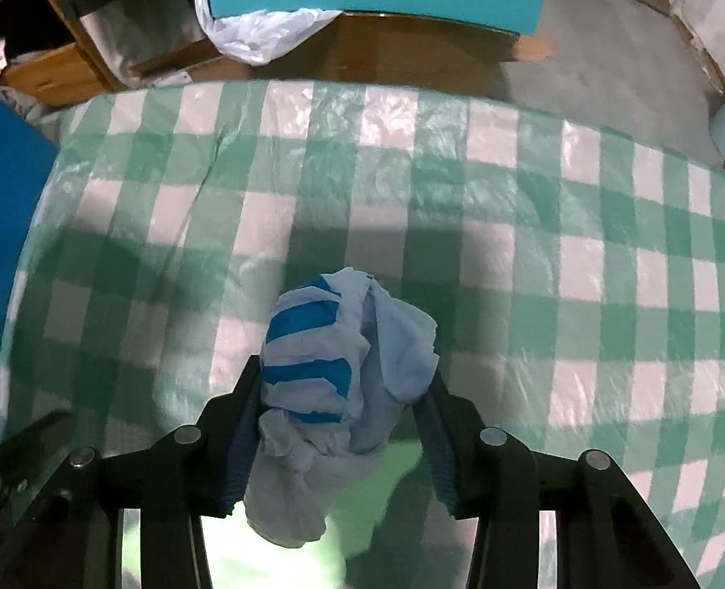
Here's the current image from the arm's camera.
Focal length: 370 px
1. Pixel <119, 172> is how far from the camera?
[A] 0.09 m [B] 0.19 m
[B]
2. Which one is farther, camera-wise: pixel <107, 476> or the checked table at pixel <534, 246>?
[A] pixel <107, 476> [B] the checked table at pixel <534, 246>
[B]
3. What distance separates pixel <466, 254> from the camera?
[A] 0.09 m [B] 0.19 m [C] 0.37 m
[B]
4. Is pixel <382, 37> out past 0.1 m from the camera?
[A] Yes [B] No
[A]
